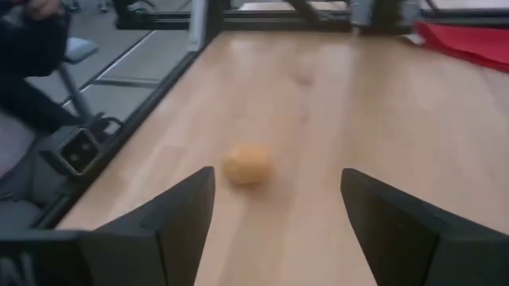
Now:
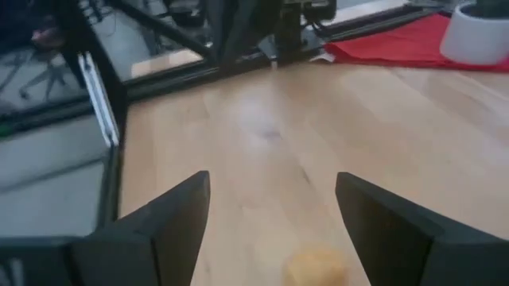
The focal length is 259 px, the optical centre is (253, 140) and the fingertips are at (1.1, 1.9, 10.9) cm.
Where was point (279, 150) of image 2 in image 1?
[301, 96]
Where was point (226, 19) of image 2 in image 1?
out of view
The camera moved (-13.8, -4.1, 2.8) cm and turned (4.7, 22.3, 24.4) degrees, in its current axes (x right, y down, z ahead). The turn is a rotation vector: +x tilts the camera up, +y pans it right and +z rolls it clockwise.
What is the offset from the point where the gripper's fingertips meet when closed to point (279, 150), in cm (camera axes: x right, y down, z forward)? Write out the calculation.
In image 1: (301, 96)
Lens distortion: small
Without the rotation = (301, 96) rotated by (-4.7, -22.3, -24.4) degrees = (184, 122)
Parallax in x = 184 − 279 = -95 px
Pixels from centre = 184 − 253 = -69 px
Depth = (focal length × move right − pixels from centre × move ahead) ÷ parallax = (259 × (-13.8) − (-69) × 2.8) ÷ (-95) = (-3574.2 − (-193.2)) ÷ (-95) = -3381 ÷ (-95) = 35.6 cm
Right of the camera = (x − centre x) × depth ÷ focal length = (279 − 253) × 35.6 ÷ 259 = 3.6 cm
Down from the camera = (y − centre y) × depth ÷ focal length = (150 − 140) × 35.6 ÷ 259 = 1.4 cm
Offset = (right, down, depth) − fingertips = (3.6, 1.4, 35.6) − (1.1, 1.9, 10.9) = (2.5, -0.5, 24.7) cm
Between the fingers? no
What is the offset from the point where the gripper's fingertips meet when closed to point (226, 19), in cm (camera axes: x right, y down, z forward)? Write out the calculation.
In image 1: out of view, so can't triangulate
Depth ≈ 23.5 cm
Right of the camera = (x − centre x) × depth ÷ focal length = (226 − 253) × 23.5 ÷ 259 = -2.4 cm
Down from the camera = (y − centre y) × depth ÷ focal length = (19 − 140) × 23.5 ÷ 259 = -11.0 cm
Offset = (right, down, depth) − fingertips = (-2.4, -11.0, 23.5) − (1.1, 1.9, 10.9) = (-3.5, -12.9, 12.6) cm
Between the fingers? no
